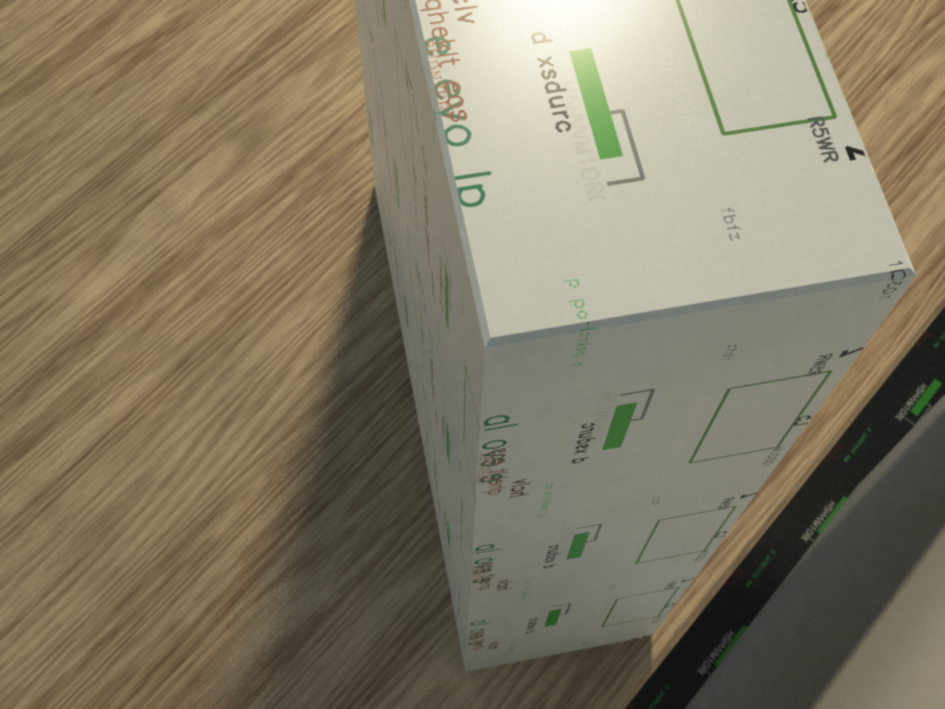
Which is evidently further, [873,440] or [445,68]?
[873,440]

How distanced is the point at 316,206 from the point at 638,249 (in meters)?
0.26

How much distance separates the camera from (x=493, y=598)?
0.25 metres

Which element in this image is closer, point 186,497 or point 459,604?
point 459,604

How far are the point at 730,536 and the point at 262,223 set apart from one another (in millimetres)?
179

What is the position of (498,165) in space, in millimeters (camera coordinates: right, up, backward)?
(3, 24, -148)

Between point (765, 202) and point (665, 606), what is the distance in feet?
0.56

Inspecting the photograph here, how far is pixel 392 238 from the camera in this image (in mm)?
327

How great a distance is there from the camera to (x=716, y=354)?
0.15m

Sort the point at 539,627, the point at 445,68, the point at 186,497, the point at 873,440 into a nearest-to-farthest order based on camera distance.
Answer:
the point at 445,68 < the point at 539,627 < the point at 186,497 < the point at 873,440

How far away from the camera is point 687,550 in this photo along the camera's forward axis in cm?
24.8

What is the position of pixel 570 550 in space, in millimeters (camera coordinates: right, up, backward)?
(19, -38, -230)

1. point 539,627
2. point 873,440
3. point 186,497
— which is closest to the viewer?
point 539,627

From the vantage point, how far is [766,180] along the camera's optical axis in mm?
148

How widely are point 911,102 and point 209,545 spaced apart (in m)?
0.28

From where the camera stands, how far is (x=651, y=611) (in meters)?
0.30

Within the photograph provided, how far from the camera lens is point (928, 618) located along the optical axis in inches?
13.65

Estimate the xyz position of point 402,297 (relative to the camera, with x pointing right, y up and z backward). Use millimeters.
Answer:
(-19, 16, -325)

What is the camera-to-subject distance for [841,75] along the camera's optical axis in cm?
41.8

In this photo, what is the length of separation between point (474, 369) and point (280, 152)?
26.3 centimetres

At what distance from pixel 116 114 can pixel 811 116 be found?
30.7 cm

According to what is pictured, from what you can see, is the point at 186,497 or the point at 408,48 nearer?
the point at 408,48

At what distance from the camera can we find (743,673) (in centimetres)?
81.8
